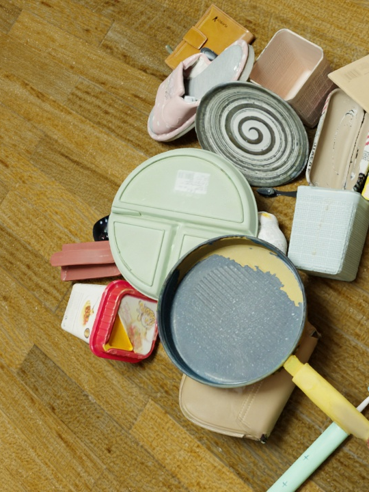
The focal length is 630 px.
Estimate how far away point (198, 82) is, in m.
0.945
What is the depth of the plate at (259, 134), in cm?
91.8
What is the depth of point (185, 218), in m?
0.883
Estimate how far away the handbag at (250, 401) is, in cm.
85.9
